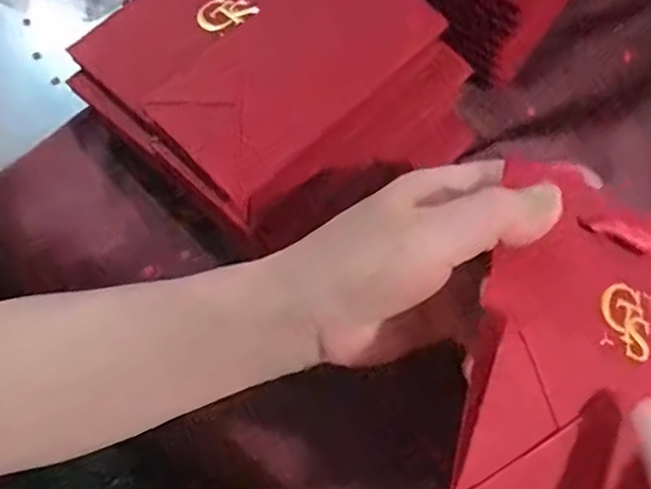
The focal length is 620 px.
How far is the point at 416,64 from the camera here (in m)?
0.31

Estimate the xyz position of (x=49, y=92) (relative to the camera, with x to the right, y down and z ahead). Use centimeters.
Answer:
(-15.9, -8.7, 37.5)

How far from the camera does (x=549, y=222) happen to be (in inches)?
9.19

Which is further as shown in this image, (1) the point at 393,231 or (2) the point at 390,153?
(2) the point at 390,153

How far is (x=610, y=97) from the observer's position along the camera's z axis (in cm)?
36.2

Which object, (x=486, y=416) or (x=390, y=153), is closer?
(x=486, y=416)

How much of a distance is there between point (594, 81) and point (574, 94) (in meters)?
0.02

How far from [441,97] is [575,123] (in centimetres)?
9.1

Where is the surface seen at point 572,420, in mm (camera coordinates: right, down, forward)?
(91, 64, 220)

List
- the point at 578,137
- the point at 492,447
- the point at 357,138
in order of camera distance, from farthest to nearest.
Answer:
the point at 578,137 > the point at 357,138 > the point at 492,447

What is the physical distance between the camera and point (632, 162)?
345 millimetres

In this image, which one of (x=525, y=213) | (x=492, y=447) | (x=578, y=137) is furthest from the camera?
(x=578, y=137)

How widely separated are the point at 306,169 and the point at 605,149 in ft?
0.59

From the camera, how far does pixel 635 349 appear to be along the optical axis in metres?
0.25

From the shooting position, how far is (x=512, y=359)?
0.21m

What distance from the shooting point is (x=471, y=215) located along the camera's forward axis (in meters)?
0.23

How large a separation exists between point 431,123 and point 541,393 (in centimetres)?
15.5

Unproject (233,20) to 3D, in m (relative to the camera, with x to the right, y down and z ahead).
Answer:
(-0.045, -0.112, 0.324)

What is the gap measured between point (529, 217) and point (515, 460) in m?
0.09

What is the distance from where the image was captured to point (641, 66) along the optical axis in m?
0.37

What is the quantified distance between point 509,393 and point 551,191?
0.08m

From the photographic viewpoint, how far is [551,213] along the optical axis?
233 millimetres
